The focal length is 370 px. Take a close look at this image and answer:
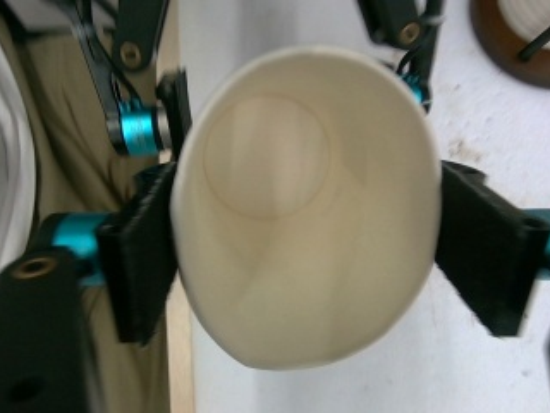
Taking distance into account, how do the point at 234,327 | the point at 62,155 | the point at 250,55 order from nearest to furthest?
the point at 234,327
the point at 250,55
the point at 62,155

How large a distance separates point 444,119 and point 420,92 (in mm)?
128

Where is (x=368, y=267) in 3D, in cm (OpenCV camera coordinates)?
(2.6, 1.7, 10.3)

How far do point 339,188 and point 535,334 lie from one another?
18.5 centimetres

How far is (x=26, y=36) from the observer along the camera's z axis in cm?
34.4

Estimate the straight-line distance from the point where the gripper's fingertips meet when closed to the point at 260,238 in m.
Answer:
0.016

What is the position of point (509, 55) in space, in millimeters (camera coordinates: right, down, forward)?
(149, -96, 236)

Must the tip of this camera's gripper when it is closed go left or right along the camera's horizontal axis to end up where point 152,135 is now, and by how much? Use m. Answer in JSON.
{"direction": "left", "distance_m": 0.046}

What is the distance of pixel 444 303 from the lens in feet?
0.727

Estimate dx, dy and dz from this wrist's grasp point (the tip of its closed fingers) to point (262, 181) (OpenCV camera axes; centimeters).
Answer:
(-1.3, -1.5, 1.9)

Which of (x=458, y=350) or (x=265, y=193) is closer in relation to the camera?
(x=265, y=193)

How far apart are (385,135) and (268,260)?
4.9 cm

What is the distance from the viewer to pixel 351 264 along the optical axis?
0.106 meters

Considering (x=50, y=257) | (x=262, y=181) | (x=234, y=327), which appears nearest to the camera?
(x=50, y=257)

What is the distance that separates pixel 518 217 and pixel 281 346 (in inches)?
2.34

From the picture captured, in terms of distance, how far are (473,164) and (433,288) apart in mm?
82

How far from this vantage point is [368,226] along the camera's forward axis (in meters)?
0.108

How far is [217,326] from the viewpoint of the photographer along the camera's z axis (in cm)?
8.6

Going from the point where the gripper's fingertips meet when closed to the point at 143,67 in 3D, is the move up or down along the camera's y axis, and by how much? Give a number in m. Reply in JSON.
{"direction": "up", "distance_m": 0.045}

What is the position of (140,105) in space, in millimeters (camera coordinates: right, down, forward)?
(-40, -30, 110)

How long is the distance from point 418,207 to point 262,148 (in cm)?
5.7

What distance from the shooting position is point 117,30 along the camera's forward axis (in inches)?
3.91

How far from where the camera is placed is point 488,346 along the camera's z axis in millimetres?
219

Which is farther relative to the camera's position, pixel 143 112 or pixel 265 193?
pixel 265 193

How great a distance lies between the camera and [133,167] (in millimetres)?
345

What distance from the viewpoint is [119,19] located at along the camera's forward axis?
3.86 inches
